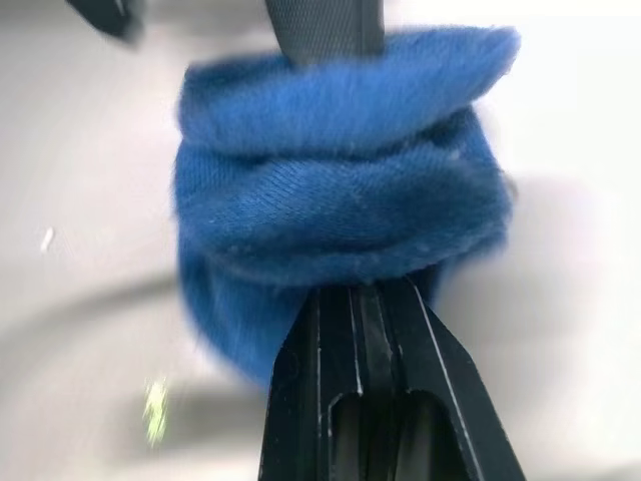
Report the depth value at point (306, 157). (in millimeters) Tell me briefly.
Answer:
The camera is separated from point (306, 157) by 74 millimeters.
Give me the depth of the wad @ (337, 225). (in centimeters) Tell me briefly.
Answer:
From where the picture was taken, the wad @ (337, 225) is about 7.1 centimeters away.
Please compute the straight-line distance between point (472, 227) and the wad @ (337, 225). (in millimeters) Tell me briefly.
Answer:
A straight line from point (472, 227) to the wad @ (337, 225) would be 26 millimeters long.
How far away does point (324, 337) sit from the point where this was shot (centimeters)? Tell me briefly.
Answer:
The distance between the lens and point (324, 337) is 6.5 centimeters.
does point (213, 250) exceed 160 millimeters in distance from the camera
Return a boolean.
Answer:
False
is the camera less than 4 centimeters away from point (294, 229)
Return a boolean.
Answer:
False
